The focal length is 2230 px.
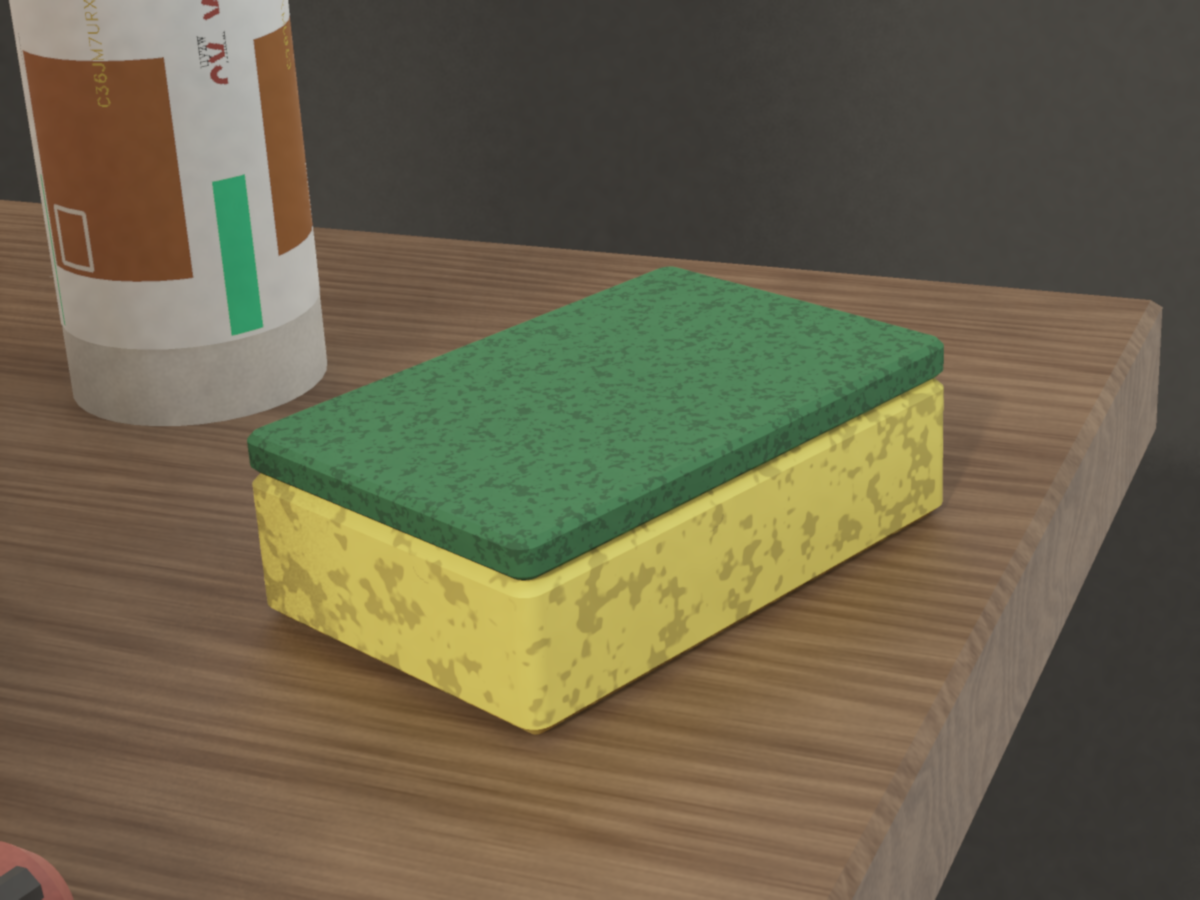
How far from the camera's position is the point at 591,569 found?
296mm

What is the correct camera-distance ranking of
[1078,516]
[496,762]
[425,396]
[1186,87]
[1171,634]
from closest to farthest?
1. [496,762]
2. [425,396]
3. [1078,516]
4. [1186,87]
5. [1171,634]

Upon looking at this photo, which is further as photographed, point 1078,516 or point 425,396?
point 1078,516

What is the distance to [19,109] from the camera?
848mm

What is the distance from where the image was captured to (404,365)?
427mm

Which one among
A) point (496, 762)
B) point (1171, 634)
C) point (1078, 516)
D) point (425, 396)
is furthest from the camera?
point (1171, 634)

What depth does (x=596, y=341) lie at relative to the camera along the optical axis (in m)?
0.35

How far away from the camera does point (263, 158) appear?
395 millimetres

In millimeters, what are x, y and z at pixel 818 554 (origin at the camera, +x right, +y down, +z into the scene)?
(33, 16, 333)

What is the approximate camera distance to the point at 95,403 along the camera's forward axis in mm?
410

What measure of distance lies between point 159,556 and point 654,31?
41.6 centimetres

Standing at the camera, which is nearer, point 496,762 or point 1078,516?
point 496,762

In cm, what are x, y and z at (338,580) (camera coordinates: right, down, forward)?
(-3.7, 1.9, 31.8)

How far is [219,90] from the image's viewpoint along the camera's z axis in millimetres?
385

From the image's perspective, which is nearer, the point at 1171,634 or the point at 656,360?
the point at 656,360

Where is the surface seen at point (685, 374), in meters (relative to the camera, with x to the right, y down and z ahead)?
(0.013, -0.011, 0.336)

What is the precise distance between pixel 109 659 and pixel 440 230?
0.48m

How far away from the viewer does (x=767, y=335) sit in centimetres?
34.9

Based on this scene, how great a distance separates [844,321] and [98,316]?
0.14 meters

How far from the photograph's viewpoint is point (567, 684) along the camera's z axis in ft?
0.98

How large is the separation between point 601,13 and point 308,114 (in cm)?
12.3

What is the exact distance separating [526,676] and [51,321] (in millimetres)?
203

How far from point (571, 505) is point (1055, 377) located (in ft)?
0.46
